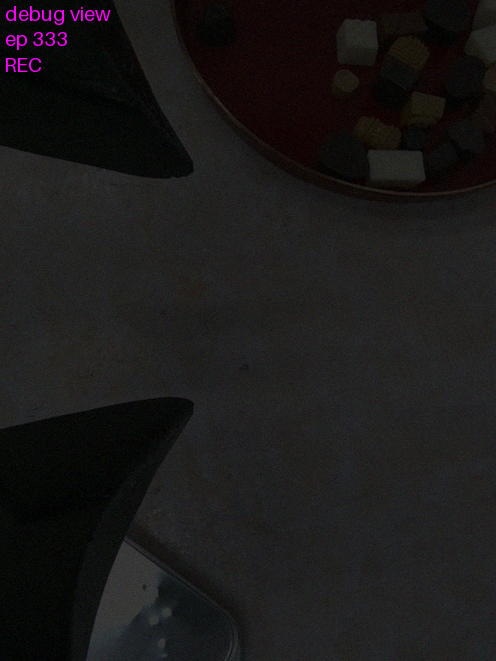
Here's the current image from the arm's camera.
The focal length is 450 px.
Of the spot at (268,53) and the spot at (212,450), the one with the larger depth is the spot at (268,53).
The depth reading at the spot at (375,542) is 25.9 centimetres.
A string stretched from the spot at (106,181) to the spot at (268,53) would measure 14.9 centimetres.
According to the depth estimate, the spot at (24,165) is 27.7 centimetres from the camera.
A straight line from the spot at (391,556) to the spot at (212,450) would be 11.6 centimetres long.
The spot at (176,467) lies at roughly 25.5 centimetres from the camera.
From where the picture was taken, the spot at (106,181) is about 28.1 centimetres away.
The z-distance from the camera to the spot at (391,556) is 25.9 centimetres.
